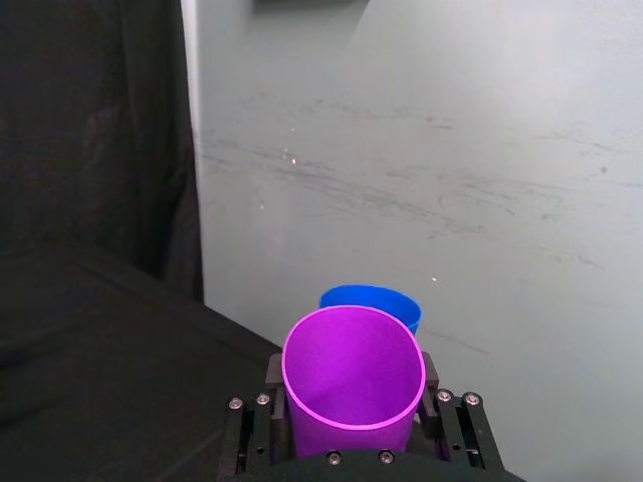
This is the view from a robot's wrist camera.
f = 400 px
Q1. Which of point [517, 333] and point [418, 286] is the camera farther from?
A1. point [418, 286]

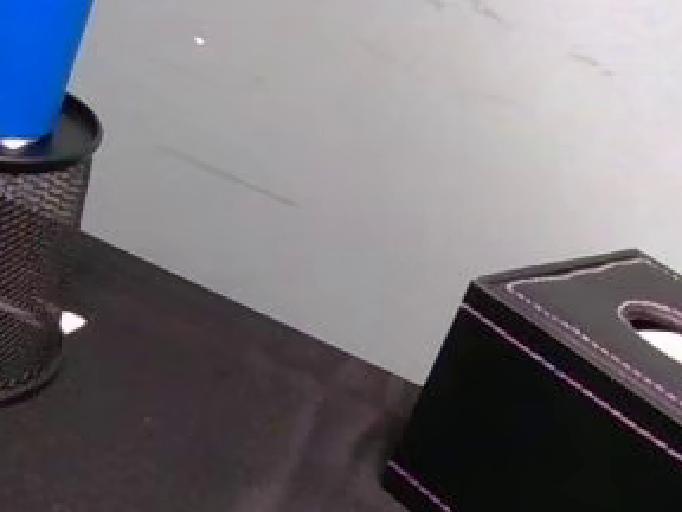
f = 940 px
Q2. Which of point [171, 261] and point [543, 273] is the camera farther from?
A2. point [171, 261]

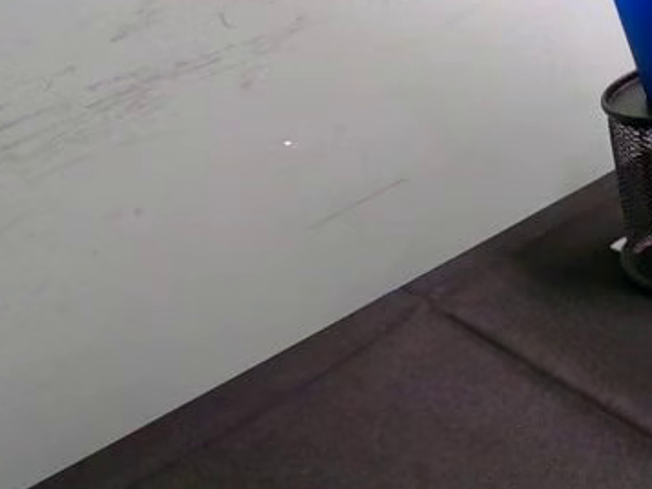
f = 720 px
Q3. Which of point [28, 371] and point [397, 418] is the camera farther from?
A3. point [28, 371]

